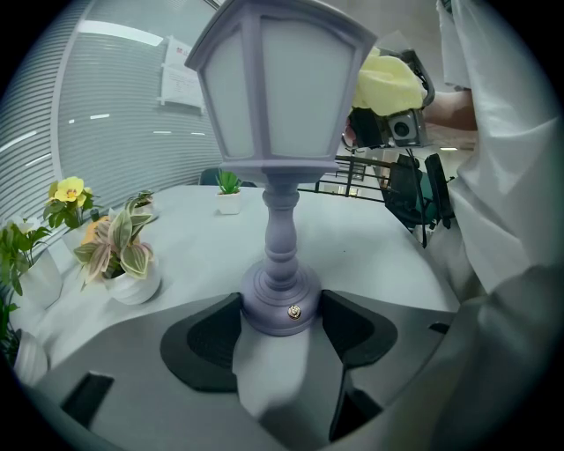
I'm trying to tell which is farther from the camera, the spot at 188,182 or the spot at 322,329.
Answer:
the spot at 188,182
Which one is farther, camera-wise: the spot at 236,209 or the spot at 191,116?
Answer:
the spot at 191,116
quick q: the spot at 343,225 under 50 centimetres from the cam?
Answer:
yes
